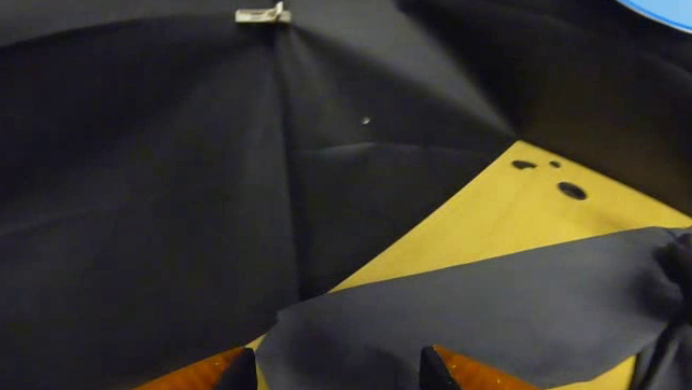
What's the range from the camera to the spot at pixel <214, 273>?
~56.8 centimeters
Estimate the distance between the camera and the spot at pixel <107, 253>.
~43.2 centimeters
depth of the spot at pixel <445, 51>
~55.5 centimeters
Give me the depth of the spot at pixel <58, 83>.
~33.0 centimeters
